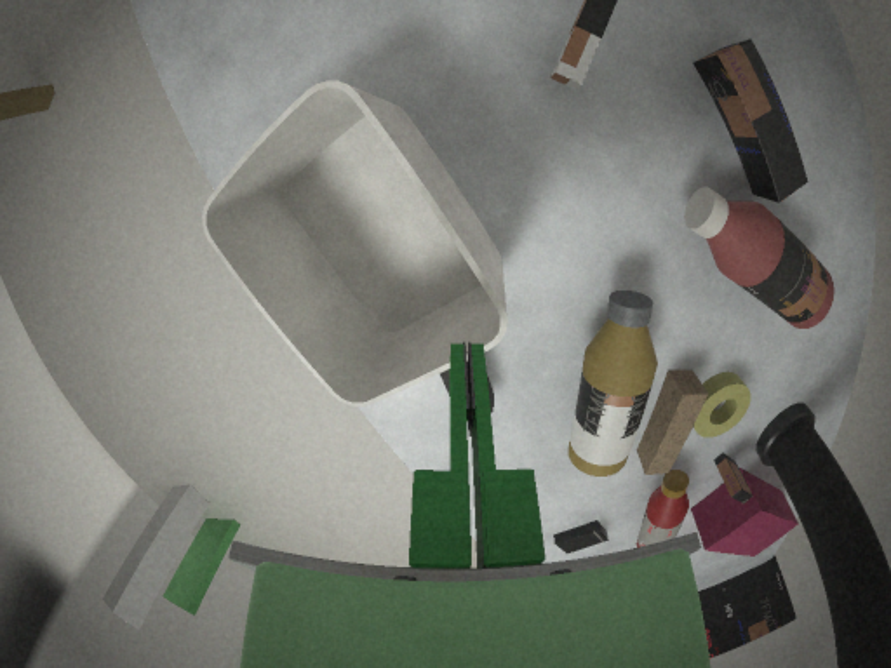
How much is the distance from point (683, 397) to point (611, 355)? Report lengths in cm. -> around 8.9 cm
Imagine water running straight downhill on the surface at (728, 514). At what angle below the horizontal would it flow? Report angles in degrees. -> around 90 deg
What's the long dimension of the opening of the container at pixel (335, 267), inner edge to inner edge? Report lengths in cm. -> around 13.9 cm
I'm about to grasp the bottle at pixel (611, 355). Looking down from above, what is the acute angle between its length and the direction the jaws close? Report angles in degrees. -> around 84 deg
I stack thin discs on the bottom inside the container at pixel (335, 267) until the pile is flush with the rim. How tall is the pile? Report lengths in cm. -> around 8.4 cm
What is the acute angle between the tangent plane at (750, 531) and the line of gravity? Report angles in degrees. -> around 89 deg
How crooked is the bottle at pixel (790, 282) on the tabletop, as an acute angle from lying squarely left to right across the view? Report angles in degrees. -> around 18 deg
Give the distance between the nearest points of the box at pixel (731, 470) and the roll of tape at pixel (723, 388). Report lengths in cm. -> around 6.4 cm
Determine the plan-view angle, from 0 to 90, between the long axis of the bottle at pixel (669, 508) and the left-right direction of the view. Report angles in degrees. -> around 74 deg
